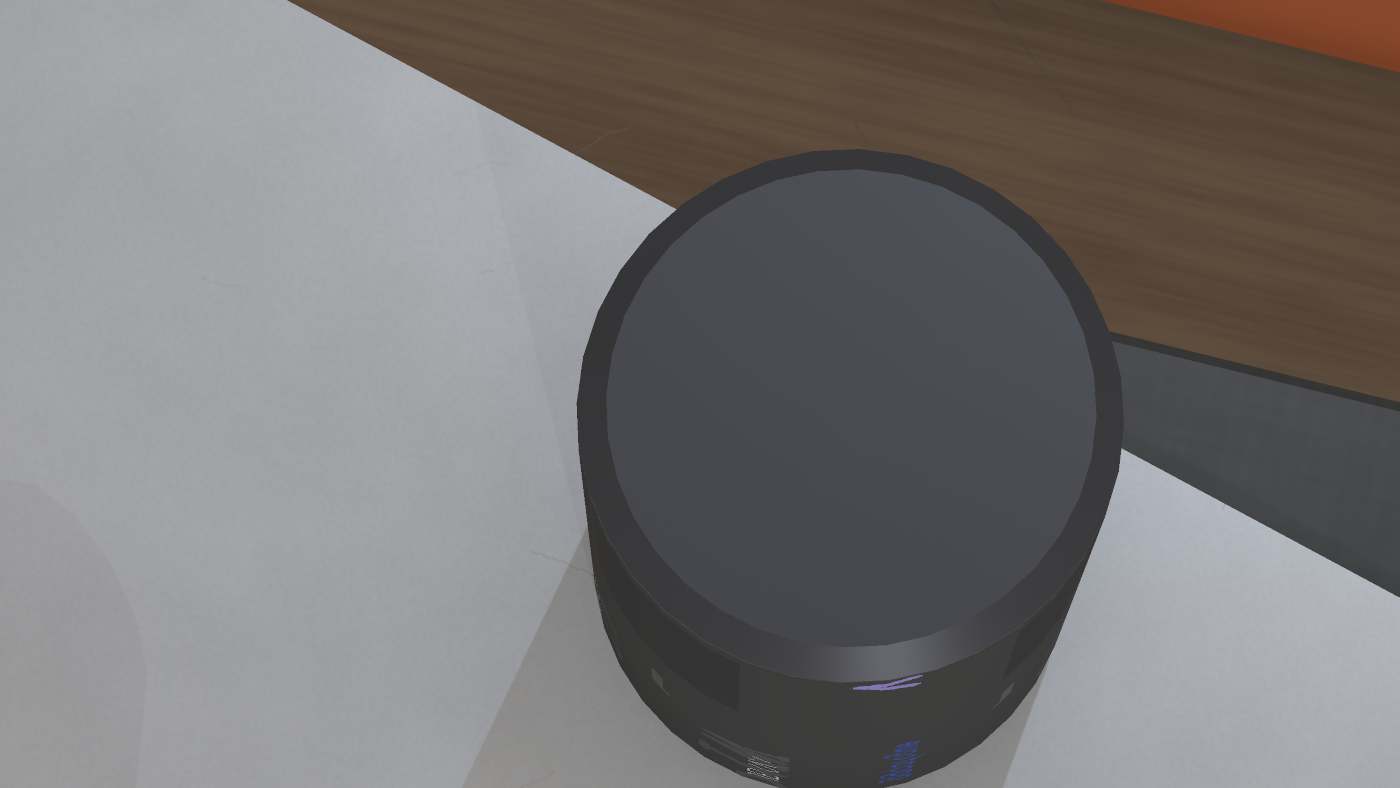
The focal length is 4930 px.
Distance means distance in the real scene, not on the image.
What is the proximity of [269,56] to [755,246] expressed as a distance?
14.7 centimetres

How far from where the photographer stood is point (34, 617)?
2.522 feet

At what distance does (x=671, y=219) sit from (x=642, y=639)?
67 millimetres

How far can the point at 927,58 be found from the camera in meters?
1.641

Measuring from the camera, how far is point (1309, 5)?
159.8 centimetres

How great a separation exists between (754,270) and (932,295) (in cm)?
2.4

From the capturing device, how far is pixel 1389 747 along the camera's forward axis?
2.506ft

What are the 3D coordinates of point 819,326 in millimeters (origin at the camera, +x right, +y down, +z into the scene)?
(16, -9, 666)

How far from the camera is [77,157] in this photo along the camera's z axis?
786 millimetres

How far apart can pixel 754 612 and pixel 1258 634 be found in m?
0.137

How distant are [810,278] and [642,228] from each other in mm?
118

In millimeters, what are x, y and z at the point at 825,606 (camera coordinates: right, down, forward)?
(17, 28, 657)

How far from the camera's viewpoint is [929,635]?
0.656 m

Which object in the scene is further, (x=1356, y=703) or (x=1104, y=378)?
(x=1356, y=703)

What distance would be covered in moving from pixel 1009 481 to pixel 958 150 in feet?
3.210

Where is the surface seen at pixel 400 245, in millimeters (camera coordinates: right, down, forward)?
(-47, -24, 782)

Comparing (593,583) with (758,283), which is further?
(593,583)

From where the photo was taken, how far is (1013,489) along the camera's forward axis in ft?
2.167

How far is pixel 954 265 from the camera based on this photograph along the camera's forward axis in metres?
0.668

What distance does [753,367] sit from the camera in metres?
0.664
